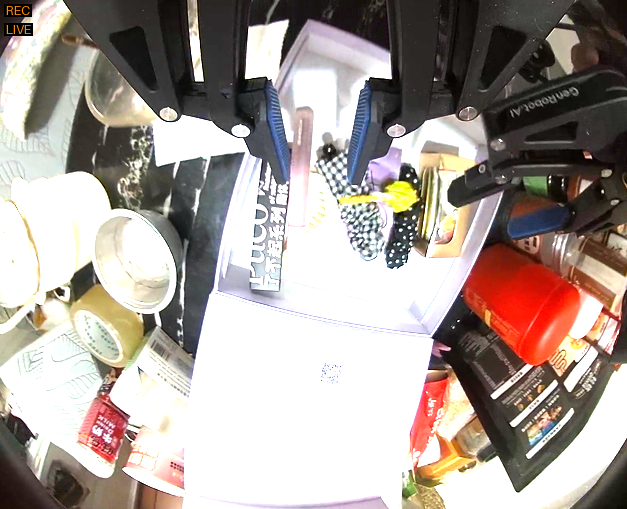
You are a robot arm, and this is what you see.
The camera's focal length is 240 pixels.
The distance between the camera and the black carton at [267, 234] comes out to 19.0 cm.
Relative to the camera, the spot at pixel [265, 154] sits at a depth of 9.2 cm.
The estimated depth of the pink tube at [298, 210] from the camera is 18.7 cm.
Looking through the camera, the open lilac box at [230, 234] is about 18.0 cm away.
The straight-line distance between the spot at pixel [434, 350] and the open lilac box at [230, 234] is 28.4 cm.
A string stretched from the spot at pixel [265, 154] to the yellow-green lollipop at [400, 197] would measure 12.7 cm.
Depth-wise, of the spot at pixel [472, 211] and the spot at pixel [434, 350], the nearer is the spot at pixel [472, 211].
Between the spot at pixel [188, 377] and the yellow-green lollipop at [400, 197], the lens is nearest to the yellow-green lollipop at [400, 197].
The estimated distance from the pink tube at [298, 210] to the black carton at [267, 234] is 3.1 cm.
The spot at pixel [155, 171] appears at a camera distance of 18.9 cm.
